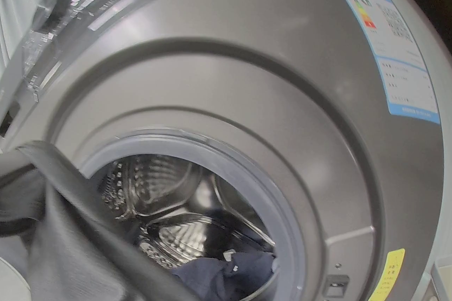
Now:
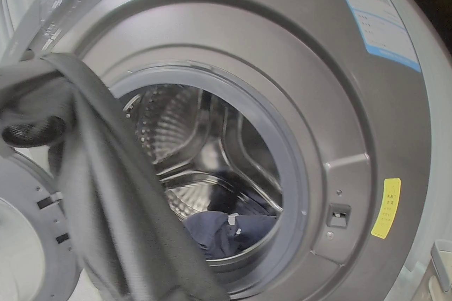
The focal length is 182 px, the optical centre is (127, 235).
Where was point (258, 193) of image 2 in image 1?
[253, 229]
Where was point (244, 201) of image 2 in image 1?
[239, 238]
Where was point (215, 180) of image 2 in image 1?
[208, 220]
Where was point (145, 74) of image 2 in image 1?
[133, 142]
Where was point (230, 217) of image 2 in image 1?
[227, 254]
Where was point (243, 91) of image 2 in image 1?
[240, 166]
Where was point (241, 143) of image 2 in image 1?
hidden
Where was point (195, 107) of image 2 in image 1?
hidden
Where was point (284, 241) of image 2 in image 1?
out of view
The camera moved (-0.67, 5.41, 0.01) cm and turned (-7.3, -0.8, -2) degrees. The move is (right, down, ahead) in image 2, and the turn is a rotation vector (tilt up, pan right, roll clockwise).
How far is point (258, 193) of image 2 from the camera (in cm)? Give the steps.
Same point in image 1: (253, 229)
Lens distortion: too large to triangulate
Depth by eye ≈ 38.9 cm
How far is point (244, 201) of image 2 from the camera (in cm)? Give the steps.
Same point in image 1: (239, 238)
Lens distortion: too large to triangulate
Depth by eye ≈ 43.9 cm
